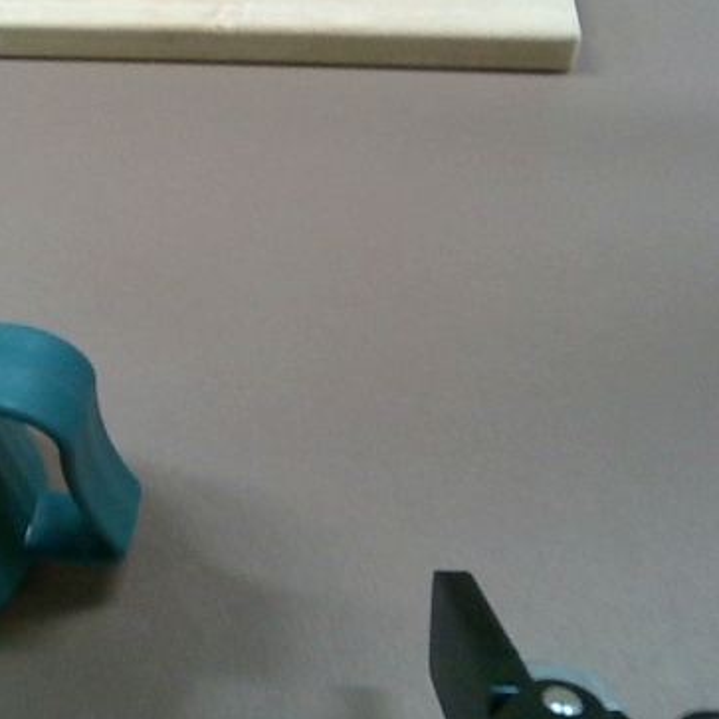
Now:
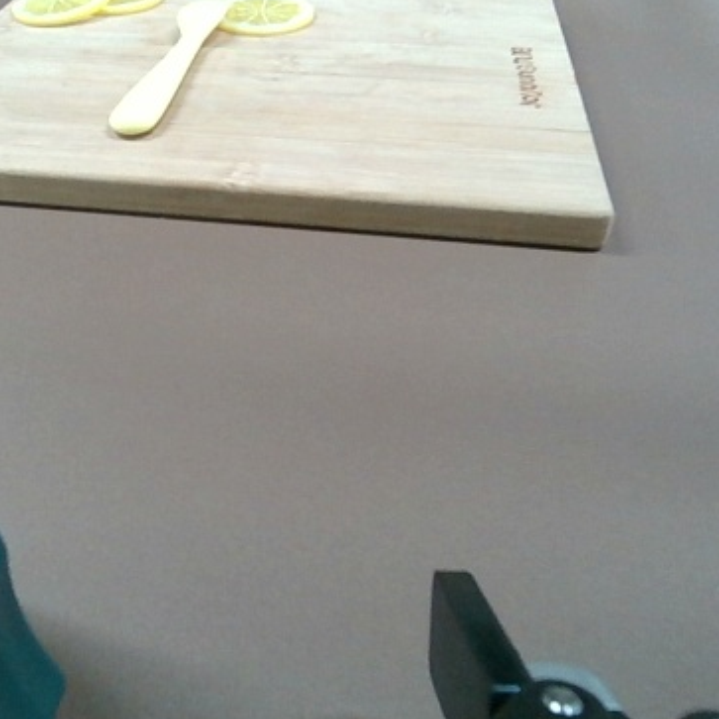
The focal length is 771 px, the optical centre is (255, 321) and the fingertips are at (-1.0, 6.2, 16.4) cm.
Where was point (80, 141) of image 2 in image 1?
out of view
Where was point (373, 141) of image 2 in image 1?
out of view
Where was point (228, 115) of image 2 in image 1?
out of view
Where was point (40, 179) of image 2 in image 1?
[33, 31]
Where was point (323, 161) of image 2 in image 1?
out of view
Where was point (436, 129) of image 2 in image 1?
out of view
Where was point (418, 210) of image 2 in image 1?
[396, 42]
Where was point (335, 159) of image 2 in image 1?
out of view
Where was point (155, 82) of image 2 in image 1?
out of view
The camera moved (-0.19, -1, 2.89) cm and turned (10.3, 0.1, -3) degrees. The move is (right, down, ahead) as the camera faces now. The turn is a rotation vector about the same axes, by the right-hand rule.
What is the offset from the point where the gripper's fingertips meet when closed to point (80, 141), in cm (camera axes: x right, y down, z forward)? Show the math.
Match in image 1: out of view, so can't triangulate
Depth by eye ~ 33.7 cm
Right of the camera = (x - centre x) * depth / focal length = (80 - 255) * 33.7 / 771 = -7.6 cm
Down from the camera = (y - centre y) * depth / focal length = (141 - 321) * 33.7 / 771 = -7.9 cm
Offset = (right, down, depth) - fingertips = (-7.6, -7.9, 33.7) - (-1.0, 6.2, 16.4) = (-6.6, -14.1, 17.3) cm
If I closed now, would that point be between the fingertips? no
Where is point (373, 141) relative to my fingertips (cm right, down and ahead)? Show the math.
Match in image 1: out of view, so can't triangulate
Depth by eye ~ 33.0 cm
Right of the camera = (x - centre x) * depth / focal length = (373 - 255) * 33.0 / 771 = 5.1 cm
Down from the camera = (y - centre y) * depth / focal length = (141 - 321) * 33.0 / 771 = -7.7 cm
Offset = (right, down, depth) - fingertips = (5.1, -7.7, 33.0) - (-1.0, 6.2, 16.4) = (6.1, -13.9, 16.6) cm
If I closed now, would that point be between the fingertips? no
